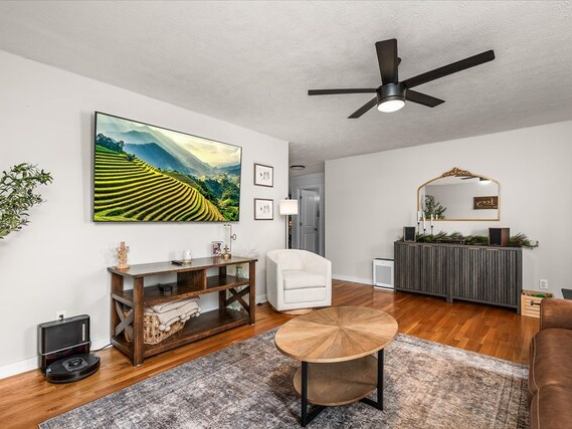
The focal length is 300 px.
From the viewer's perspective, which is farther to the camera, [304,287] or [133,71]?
[304,287]

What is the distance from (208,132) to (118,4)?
1978 mm

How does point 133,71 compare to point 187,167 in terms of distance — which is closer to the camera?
point 133,71

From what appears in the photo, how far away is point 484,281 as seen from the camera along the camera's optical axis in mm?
4332

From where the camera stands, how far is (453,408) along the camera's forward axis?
6.45 ft

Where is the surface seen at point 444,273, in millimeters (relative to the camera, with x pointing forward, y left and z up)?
(4637, -2419, -908)

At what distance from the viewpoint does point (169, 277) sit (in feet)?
10.9

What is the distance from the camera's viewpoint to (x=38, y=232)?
2.41 meters

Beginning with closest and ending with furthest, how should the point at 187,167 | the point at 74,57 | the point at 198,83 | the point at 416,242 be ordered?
the point at 74,57, the point at 198,83, the point at 187,167, the point at 416,242

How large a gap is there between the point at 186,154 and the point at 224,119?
784 millimetres

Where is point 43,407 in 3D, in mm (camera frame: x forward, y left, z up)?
(1887, 1594, -1269)

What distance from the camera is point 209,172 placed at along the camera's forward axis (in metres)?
3.62

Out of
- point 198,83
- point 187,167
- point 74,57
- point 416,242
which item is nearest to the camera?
point 74,57

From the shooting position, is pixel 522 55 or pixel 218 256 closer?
pixel 522 55

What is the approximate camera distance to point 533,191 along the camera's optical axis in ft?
14.2

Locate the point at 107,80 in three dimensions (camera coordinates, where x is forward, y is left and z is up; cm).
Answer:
(274, 170, 127)

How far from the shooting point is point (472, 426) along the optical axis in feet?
5.90

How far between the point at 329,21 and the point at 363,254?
461cm

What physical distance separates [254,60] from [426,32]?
4.17ft

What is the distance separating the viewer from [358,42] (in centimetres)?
220

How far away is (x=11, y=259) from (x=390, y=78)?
3243 millimetres

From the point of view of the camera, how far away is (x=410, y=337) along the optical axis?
3138 mm

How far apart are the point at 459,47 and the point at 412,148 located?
3.21 metres
